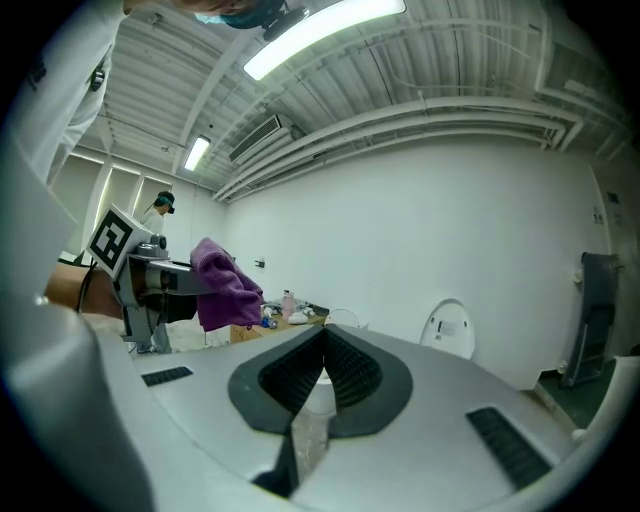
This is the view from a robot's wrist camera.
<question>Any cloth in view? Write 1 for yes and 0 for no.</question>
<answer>1</answer>
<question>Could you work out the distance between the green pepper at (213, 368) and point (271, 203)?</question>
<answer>I can't find the green pepper in this picture.</answer>
